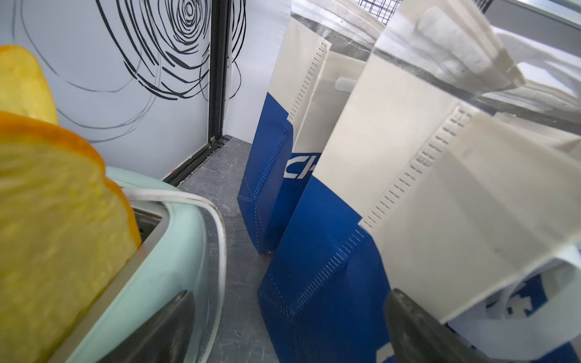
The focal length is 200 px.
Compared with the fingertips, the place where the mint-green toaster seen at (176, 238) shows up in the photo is higher.
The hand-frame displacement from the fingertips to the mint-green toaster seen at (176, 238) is 68 mm left, 5 mm up and 34 mm forward.
